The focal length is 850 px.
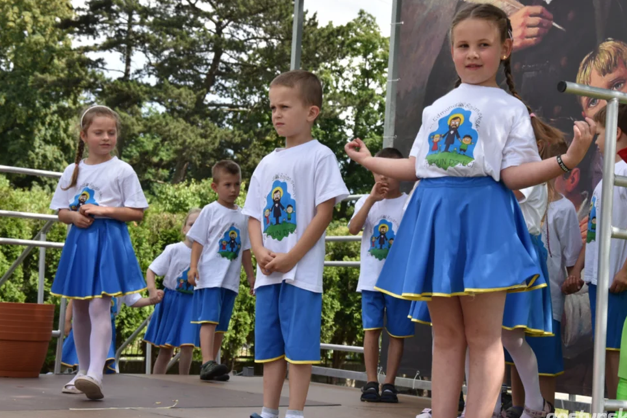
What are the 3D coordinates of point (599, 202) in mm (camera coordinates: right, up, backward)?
(1337, 29, -3943)

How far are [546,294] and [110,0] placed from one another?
2868 cm

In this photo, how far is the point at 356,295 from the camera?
52.9 ft

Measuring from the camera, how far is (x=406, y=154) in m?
6.24

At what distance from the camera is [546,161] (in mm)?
2622

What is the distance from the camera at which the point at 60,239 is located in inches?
471

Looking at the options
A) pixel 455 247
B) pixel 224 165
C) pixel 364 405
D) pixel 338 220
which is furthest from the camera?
pixel 338 220

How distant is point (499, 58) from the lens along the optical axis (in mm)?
2884

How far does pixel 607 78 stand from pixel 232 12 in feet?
84.2

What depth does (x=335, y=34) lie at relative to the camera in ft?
91.0

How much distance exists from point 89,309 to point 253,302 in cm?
983

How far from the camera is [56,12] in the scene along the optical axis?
1185 inches

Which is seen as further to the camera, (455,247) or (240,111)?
(240,111)

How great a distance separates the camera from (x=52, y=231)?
11.9 m

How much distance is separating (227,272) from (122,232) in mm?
1485

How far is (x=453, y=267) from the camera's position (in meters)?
2.69

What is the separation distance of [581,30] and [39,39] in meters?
26.9

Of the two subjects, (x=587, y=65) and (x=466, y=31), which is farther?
(x=587, y=65)

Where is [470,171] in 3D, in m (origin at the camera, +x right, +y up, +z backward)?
(0.50, 0.12, -2.72)

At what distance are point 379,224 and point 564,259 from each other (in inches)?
50.7

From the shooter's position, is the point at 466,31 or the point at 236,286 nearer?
the point at 466,31

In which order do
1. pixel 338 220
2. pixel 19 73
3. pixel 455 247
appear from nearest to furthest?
pixel 455 247, pixel 338 220, pixel 19 73

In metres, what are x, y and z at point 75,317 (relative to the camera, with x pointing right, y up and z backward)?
(-1.27, -0.58, -4.54)
